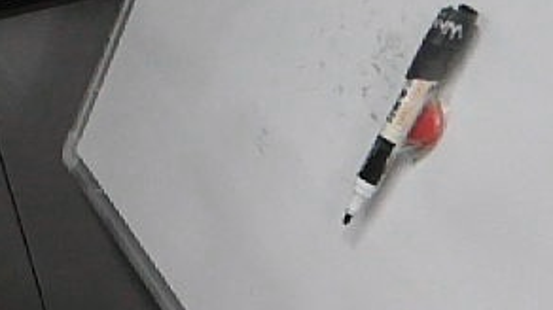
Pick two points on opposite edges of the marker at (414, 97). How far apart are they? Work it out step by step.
Real size ≈ 14.6 cm
Endpoints: (344, 224), (465, 6)
Size in the image = √((465 - 344)² + (224 - 6)²) = 249 px
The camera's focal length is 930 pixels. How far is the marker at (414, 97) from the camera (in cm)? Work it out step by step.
Distance from the camera = focal length × real size / size in the image = 930 × 14.6 / 249 = 54.5 cm
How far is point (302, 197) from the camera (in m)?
0.618
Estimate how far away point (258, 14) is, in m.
0.667
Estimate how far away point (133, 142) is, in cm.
80.3
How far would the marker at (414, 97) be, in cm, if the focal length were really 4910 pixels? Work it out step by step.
Distance from the camera = focal length × real size / size in the image = 4910 × 14.6 / 249 = 287.9 cm
